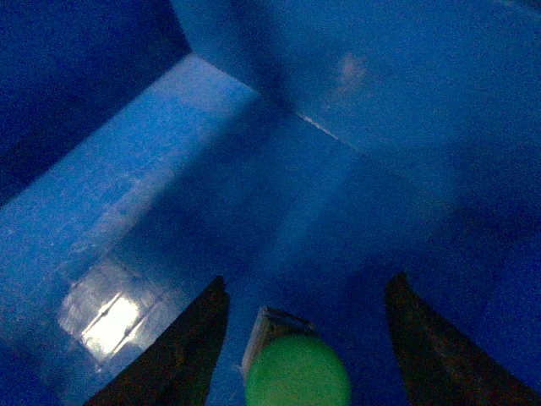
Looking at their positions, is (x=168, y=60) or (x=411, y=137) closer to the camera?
(x=411, y=137)

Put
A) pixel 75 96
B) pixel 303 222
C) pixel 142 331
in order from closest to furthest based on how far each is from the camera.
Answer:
pixel 142 331 → pixel 303 222 → pixel 75 96

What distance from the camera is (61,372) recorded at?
24.0 cm

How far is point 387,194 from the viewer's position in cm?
29.9

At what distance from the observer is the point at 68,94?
1.100 ft

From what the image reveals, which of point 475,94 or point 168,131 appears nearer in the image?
point 475,94

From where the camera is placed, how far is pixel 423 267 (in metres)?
0.273

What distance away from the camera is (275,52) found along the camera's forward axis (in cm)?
29.3

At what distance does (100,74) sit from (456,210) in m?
0.372

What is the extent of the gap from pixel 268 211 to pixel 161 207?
9.3 cm

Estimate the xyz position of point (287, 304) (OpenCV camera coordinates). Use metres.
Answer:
(0.009, 0.073, 0.262)

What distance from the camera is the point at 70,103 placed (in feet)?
1.104

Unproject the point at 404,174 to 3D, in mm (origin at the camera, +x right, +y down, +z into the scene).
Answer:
(115, -31, 303)

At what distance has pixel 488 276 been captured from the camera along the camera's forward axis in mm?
270

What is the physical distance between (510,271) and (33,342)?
0.364 meters

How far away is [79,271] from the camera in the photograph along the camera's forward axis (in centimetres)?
27.0

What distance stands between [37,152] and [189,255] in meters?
0.180
